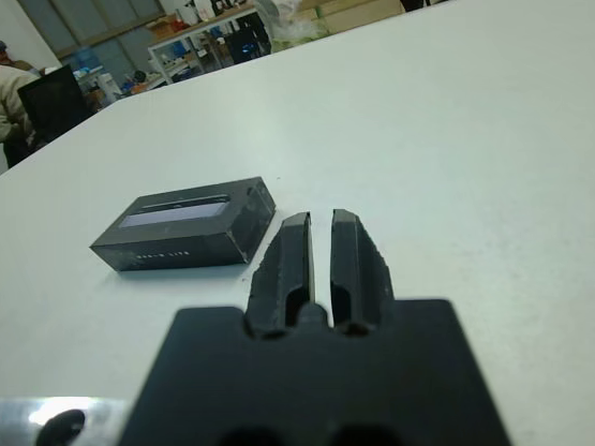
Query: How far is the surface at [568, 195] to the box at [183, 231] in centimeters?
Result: The distance is about 20.3 centimeters.
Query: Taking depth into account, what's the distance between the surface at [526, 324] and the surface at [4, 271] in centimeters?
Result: It's about 39.4 centimeters.
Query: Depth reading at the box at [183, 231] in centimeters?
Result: Its depth is about 19.3 centimeters.
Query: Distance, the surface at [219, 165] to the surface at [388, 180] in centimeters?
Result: Estimated: 17.8 centimeters.
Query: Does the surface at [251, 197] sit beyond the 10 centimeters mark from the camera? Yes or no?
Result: Yes.
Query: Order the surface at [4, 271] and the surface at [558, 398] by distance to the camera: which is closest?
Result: Pretty sure it's the surface at [558, 398].
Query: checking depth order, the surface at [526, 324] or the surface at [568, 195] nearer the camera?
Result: The surface at [526, 324] is closer.
